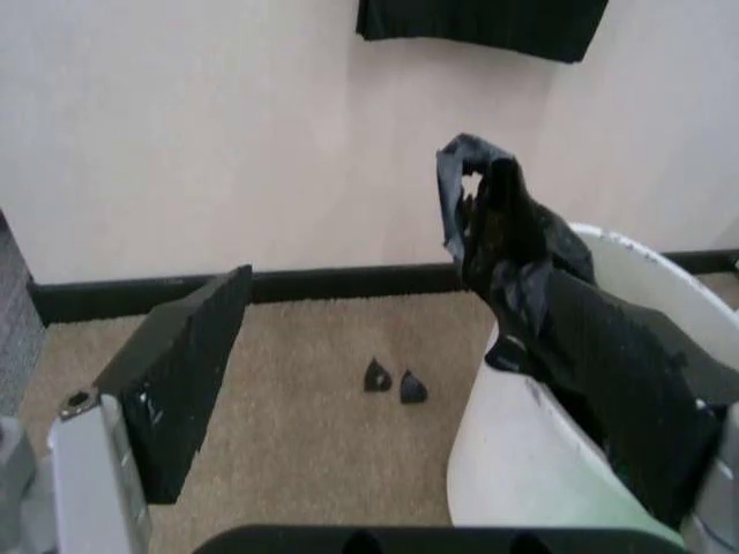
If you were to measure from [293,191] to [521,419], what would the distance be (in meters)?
0.388

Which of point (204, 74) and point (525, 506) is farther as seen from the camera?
point (204, 74)

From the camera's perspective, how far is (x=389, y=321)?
2.225 ft

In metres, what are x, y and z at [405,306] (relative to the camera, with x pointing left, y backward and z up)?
(-0.072, -0.704, -0.035)

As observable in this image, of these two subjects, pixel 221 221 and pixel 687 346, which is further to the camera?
pixel 221 221

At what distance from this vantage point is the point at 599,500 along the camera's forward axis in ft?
0.901

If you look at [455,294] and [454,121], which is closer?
[454,121]

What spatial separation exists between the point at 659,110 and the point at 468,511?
60.4 centimetres

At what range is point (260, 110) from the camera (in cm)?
48.2

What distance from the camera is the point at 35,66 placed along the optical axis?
1.318 ft

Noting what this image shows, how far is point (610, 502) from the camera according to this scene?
269 mm

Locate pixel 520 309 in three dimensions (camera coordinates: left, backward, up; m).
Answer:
(-0.121, -0.295, -0.017)

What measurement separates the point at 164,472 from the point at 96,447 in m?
0.020

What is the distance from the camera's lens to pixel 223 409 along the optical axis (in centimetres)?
52.8

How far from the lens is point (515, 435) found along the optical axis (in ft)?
1.089

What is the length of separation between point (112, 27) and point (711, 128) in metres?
0.955

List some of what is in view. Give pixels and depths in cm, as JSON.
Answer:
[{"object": "trash bin", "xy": [521, 461], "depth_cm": 33.2}]

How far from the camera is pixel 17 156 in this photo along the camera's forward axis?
445mm
